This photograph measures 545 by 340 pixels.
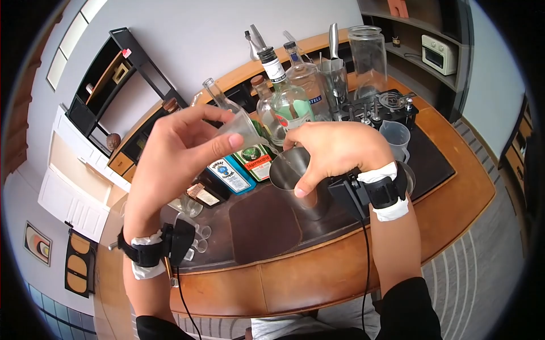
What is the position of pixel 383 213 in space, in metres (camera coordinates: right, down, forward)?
(0.129, 0.044, 0.168)

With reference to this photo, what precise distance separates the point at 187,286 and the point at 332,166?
19.77 inches

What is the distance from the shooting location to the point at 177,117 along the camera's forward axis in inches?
5.70

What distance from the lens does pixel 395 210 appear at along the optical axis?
15.8 centimetres

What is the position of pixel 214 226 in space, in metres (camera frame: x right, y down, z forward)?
(-0.168, 0.148, 0.477)

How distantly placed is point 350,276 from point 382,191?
21.6 cm

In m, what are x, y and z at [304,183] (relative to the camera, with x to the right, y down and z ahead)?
(0.042, 0.010, 0.224)

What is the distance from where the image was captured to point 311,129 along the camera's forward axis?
19.9 cm

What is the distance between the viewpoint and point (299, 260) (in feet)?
1.090

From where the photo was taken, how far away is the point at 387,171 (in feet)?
0.486

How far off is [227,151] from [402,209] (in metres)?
0.200

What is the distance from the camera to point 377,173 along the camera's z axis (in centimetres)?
15.5

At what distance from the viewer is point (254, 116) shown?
0.488 metres

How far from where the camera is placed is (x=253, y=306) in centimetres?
30.3

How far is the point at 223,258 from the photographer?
1.329ft
